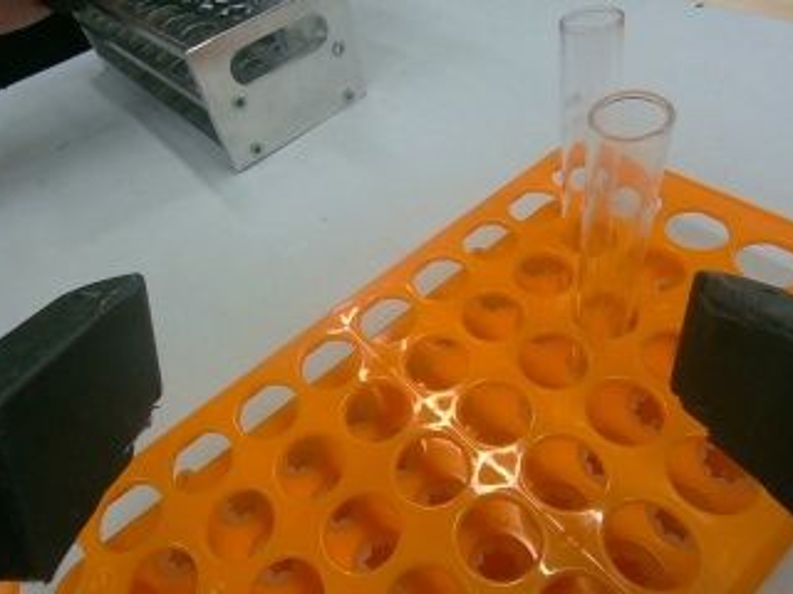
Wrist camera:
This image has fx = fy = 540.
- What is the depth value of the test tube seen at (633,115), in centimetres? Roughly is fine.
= 10
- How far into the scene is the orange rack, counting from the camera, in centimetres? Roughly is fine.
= 14
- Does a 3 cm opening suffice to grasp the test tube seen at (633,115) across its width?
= Yes
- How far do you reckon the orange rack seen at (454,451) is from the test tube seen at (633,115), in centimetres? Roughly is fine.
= 9
